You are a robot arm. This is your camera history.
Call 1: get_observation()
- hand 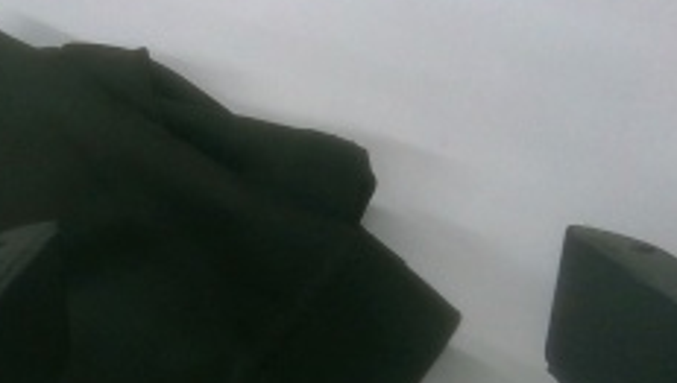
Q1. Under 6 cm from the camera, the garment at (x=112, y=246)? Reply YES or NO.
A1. NO

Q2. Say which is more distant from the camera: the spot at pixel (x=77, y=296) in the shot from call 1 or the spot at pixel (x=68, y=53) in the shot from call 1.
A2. spot at pixel (x=68, y=53) in the shot from call 1

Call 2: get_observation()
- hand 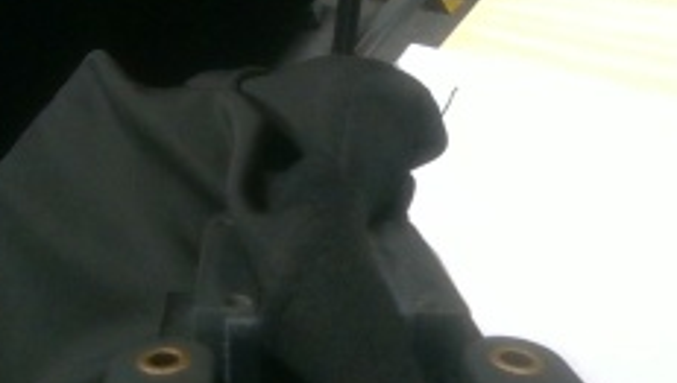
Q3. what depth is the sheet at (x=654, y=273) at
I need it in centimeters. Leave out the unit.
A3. 29.9

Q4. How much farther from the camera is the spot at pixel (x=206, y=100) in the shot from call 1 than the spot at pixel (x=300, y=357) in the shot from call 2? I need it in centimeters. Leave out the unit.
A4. 10.1

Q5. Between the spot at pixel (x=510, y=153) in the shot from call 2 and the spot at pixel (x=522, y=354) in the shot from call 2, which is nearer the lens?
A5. spot at pixel (x=522, y=354) in the shot from call 2

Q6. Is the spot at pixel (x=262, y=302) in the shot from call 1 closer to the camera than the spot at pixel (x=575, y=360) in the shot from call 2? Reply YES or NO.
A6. YES

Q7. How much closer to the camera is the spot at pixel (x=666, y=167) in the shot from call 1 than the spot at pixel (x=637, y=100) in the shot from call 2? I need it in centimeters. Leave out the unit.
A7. 19.6

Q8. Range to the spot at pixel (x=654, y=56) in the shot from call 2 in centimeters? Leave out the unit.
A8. 39.3

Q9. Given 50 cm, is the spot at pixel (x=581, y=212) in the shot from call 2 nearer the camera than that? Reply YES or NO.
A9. YES

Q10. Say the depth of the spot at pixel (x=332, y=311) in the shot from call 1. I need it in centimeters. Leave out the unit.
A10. 12.2

